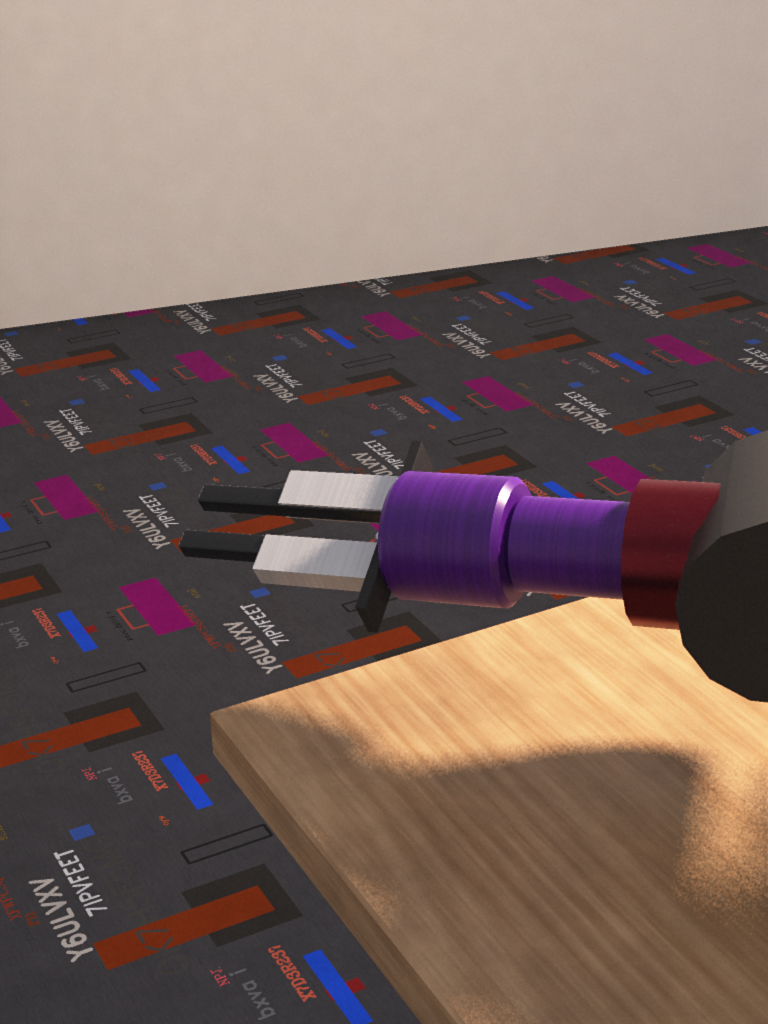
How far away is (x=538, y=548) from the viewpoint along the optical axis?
822 mm

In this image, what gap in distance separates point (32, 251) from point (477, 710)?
2597 millimetres

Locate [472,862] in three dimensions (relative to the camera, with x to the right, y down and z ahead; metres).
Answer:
(0.041, 0.162, 0.786)

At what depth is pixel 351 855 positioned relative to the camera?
0.793m

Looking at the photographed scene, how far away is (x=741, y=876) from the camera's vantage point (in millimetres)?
772

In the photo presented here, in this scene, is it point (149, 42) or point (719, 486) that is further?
point (149, 42)

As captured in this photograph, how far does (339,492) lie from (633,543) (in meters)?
0.176

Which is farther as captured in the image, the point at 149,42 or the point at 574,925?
the point at 149,42

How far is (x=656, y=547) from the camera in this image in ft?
2.582

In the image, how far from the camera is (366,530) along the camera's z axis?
8.357 ft

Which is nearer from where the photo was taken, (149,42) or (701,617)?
(701,617)

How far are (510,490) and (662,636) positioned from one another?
175 mm

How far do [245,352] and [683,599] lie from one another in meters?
2.500

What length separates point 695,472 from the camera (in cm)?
269.3

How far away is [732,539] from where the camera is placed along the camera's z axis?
74.4 centimetres

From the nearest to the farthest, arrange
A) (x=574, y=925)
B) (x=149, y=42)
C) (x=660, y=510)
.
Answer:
(x=574, y=925), (x=660, y=510), (x=149, y=42)

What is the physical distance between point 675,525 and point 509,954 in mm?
208

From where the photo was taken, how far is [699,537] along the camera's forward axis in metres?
0.771

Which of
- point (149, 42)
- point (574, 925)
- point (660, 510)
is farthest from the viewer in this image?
point (149, 42)

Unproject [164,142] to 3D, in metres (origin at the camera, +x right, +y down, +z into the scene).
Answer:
(-0.426, -0.718, 3.302)

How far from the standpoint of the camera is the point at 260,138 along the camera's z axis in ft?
11.019

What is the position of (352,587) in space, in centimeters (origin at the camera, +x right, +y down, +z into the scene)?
(-1.6, 3.9, 86.8)

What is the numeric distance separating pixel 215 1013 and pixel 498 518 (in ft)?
3.223
